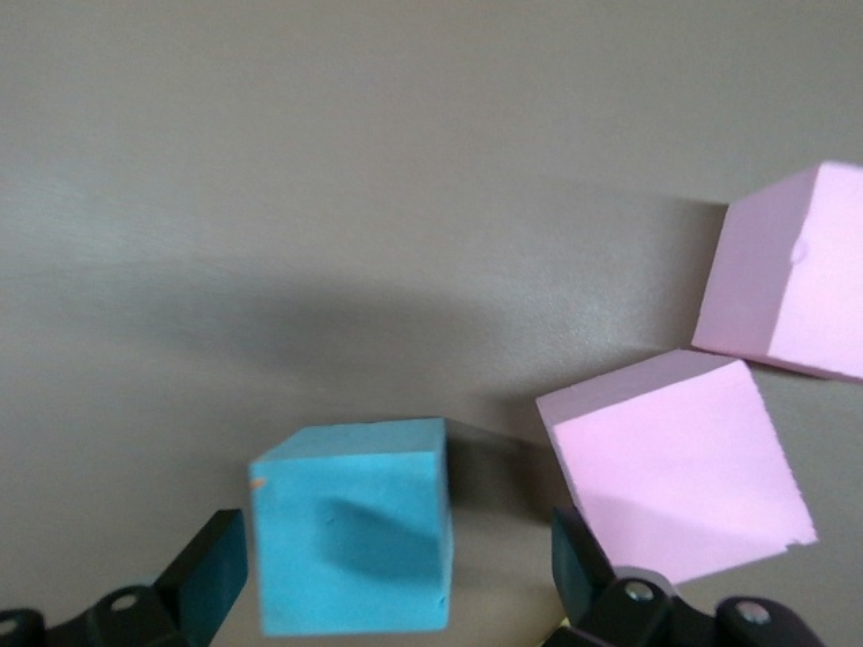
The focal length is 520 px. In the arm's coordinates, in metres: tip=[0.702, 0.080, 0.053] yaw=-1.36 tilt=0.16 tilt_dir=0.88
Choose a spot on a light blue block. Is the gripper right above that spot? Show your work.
Light blue block: pixel (348, 498)
Spot straight below the gripper: (400, 515)
Error right in the image: about -0.015 m
Error up in the image: about 0.006 m
Image right, in the arm's axes = (cos(yaw), sin(yaw)) = (cos(-1.36), sin(-1.36)) = (0.209, -0.978)
Image up, in the arm's axes = (-sin(yaw), cos(yaw)) = (0.978, 0.209)
Move = error right * image right + error up * image up = -0.015 * (0.209, -0.978) + 0.006 * (0.978, 0.209) = (0.003, 0.016) m
Target = tip + move = (0.702, 0.080) + (0.003, 0.016) = (0.705, 0.096) m
Distance to move = sqrt(0.003^2 + 0.016^2) = 0.016 m
Lined up (within 0.02 m)? 0.016 < 0.02, so yes
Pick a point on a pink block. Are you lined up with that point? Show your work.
Pink block: pixel (684, 491)
Spot straight below the gripper: (400, 515)
Error right in the image: about 0.086 m
Error up in the image: about 0.009 m
Image right, in the arm's axes = (cos(yaw), sin(yaw)) = (cos(-1.36), sin(-1.36)) = (0.209, -0.978)
Image up, in the arm's axes = (-sin(yaw), cos(yaw)) = (0.978, 0.209)
Move = error right * image right + error up * image up = 0.086 * (0.209, -0.978) + 0.009 * (0.978, 0.209) = (0.027, -0.082) m
Target = tip + move = (0.702, 0.080) + (0.027, -0.082) = (0.729, -0.002) m
Distance to move = sqrt(0.027^2 + (-0.082)^2) = 0.086 m
Lined up (within 0.02 m)? 0.086 >= 0.02, so no
